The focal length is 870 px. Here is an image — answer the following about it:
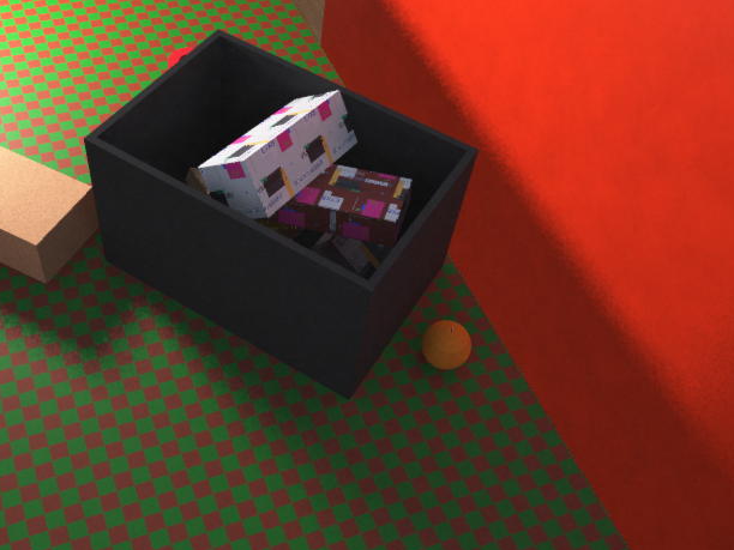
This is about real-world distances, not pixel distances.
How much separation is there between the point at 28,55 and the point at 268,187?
664 millimetres

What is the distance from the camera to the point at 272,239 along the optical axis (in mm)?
915

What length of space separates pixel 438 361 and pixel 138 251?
39.9 centimetres

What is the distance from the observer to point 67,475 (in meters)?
0.952

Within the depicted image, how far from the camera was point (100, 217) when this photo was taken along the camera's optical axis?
1074 mm

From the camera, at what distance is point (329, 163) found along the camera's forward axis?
1050 mm

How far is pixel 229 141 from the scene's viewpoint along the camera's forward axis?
1.253 meters

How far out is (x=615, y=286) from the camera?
142.8 cm

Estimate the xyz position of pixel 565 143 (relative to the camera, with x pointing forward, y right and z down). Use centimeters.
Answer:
(145.6, 32.9, -21.9)

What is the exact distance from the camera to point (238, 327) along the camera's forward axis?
3.542 ft

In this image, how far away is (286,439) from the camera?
1.015 meters

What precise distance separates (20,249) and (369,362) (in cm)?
46.0

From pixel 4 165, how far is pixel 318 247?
1.413ft

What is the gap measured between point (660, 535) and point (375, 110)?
90.5 cm

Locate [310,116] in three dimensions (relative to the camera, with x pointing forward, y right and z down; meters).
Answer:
(1.022, -0.067, -0.187)

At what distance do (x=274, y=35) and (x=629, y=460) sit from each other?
37.61 inches

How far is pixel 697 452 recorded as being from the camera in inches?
52.88

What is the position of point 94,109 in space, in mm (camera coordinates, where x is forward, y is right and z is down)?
(1321, -421, -256)
